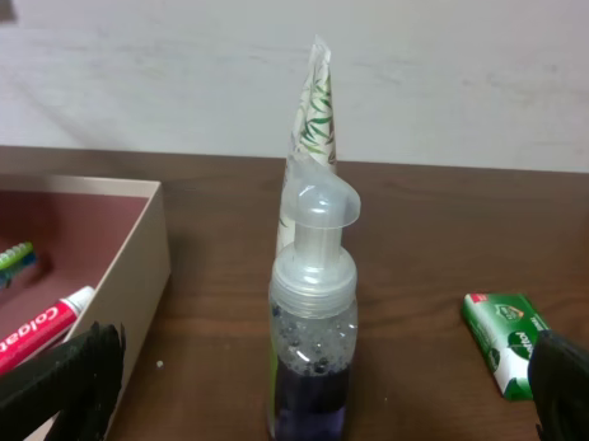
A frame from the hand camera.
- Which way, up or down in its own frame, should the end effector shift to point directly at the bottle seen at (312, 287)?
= down
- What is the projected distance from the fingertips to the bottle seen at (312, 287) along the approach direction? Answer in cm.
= 8.1
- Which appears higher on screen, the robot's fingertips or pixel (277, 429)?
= the robot's fingertips
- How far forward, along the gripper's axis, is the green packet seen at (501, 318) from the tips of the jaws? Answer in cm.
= 18.6
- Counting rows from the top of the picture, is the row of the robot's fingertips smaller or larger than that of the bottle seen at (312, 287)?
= larger
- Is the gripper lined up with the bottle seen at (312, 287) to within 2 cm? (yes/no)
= no
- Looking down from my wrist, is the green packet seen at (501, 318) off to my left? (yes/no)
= no
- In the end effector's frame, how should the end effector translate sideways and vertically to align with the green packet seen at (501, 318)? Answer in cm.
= right: 13.7; down: 13.8
